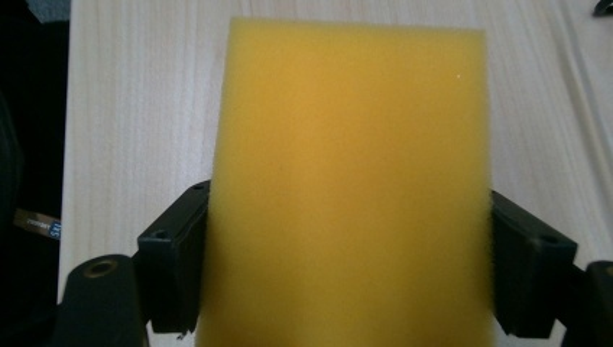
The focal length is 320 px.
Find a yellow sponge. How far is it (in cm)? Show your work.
Position in the image: (347, 249)
Endpoints: (213, 182), (487, 182)
Apparent size = 487 - 213 = 274 px
True size ≈ 6.0 cm
Depth = focal length * true size / apparent size = 320 * 6.0 / 274 = 7.0 cm
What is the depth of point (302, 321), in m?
0.063
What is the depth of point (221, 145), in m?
0.071
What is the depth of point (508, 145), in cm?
13.1
